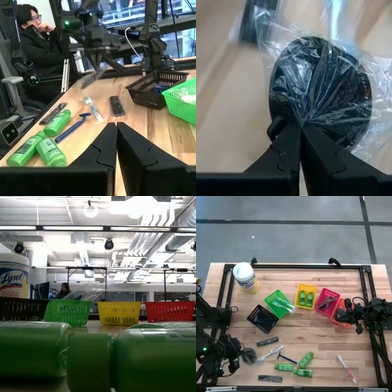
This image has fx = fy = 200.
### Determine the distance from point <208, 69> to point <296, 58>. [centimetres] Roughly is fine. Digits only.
10

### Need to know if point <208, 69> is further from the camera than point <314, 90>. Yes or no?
Yes

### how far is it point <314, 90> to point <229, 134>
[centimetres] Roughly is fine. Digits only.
10

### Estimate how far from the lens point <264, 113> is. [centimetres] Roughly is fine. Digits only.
19

